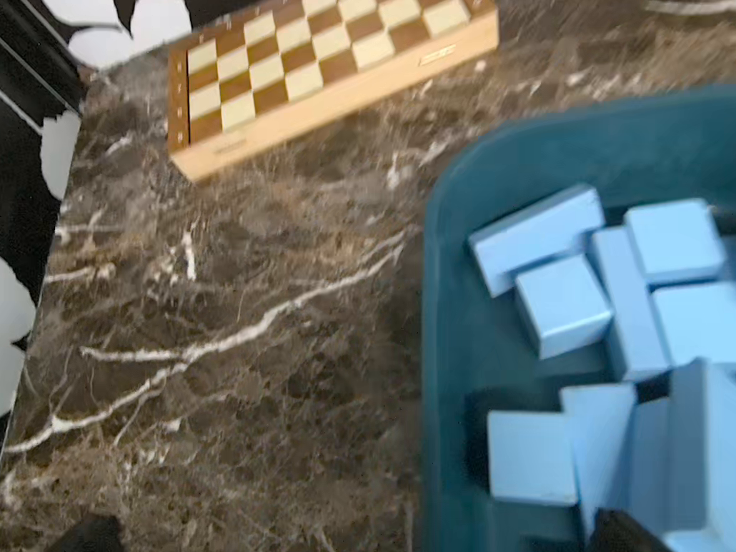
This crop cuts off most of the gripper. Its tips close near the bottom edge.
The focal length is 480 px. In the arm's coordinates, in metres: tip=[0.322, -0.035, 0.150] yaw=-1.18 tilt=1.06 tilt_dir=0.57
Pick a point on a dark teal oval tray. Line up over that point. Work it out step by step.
Dark teal oval tray: pixel (446, 364)
Where the gripper would land: (416, 551)
Error right in the picture ≈ 0.015 m
Error up in the picture ≈ 0.061 m
Picture right, in the arm's axes = (cos(yaw), sin(yaw)) = (cos(-1.18), sin(-1.18)) = (0.381, -0.925)
Picture up, in the arm's axes = (-sin(yaw), cos(yaw)) = (0.925, 0.381)
Move = error right × picture right + error up × picture up = 0.015 × (0.381, -0.925) + 0.061 × (0.925, 0.381) = (0.062, 0.009) m
Goal = tip + move = (0.322, -0.035) + (0.062, 0.009) = (0.384, -0.026) m
Length of the move = √(0.062² + 0.009²) = 0.063 m
Already lined up (within 0.02 m)? 0.063 ≥ 0.02, so no
